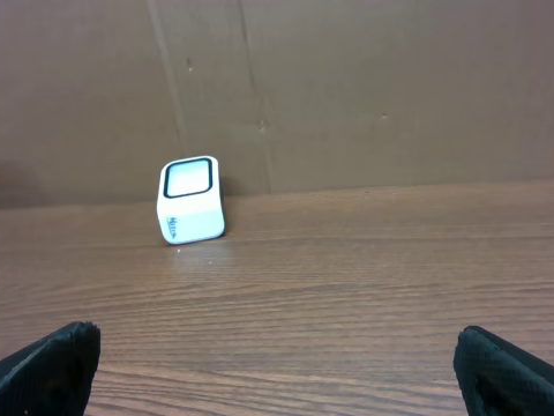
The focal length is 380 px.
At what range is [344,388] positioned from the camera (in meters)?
0.30

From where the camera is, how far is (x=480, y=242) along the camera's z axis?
0.45 metres

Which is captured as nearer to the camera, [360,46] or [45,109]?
[360,46]

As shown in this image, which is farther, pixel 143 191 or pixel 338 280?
pixel 143 191

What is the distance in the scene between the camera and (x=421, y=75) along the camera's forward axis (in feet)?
1.82

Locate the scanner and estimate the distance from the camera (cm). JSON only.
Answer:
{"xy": [192, 214], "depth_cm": 53.5}

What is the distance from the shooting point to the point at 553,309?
1.106 feet

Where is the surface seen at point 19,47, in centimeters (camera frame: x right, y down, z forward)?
(-46.1, -28.6, 66.3)

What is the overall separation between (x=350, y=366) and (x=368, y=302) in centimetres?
8.4

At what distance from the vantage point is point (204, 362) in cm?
34.5

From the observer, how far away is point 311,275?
44.1 cm

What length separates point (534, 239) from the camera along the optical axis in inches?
17.16

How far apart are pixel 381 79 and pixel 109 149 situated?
51.4cm

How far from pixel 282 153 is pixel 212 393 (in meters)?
0.43

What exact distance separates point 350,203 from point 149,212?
0.36 meters

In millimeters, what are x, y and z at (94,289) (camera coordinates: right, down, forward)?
(-236, 105, 483)

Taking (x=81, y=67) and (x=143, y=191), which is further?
(x=143, y=191)

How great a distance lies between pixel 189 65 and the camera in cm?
61.6
